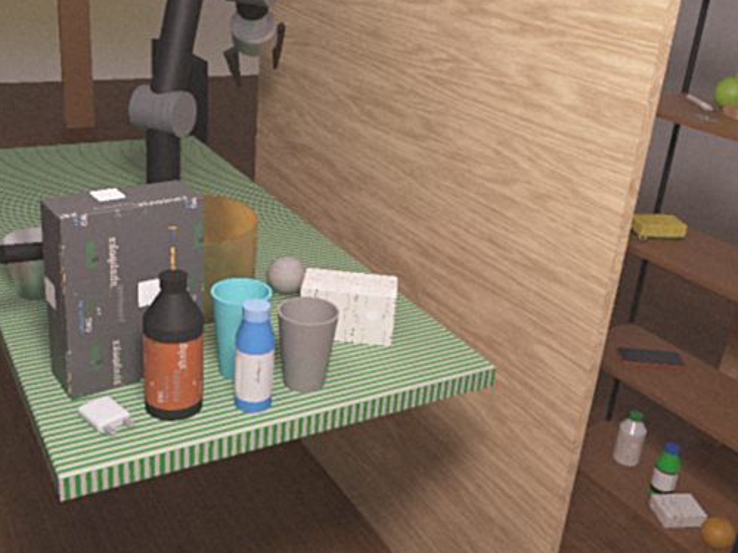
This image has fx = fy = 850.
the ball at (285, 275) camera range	1.181 meters.
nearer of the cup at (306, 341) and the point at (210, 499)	The cup at (306, 341).
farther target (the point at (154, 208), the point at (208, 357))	The point at (208, 357).
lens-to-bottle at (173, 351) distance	0.878 meters.
